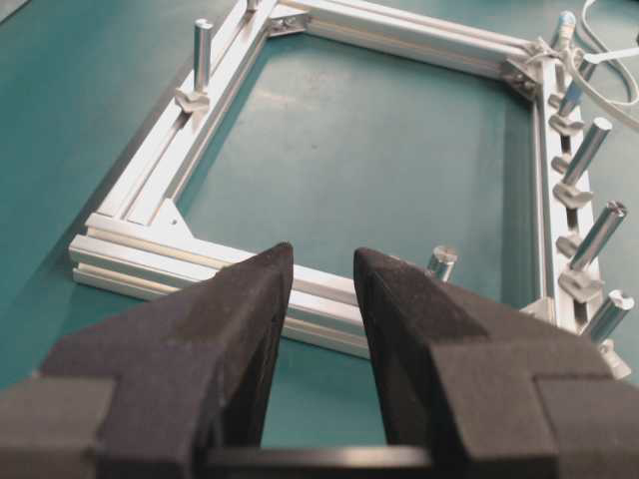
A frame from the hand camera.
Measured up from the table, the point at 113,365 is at 242 millimetres.
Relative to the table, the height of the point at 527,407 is 251 millimetres.
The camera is 300 millimetres above the table.
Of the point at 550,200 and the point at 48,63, the point at 550,200 is higher.
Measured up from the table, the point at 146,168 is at 23 millimetres.
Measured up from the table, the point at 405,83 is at 0 millimetres.
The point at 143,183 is 17 millimetres above the table.
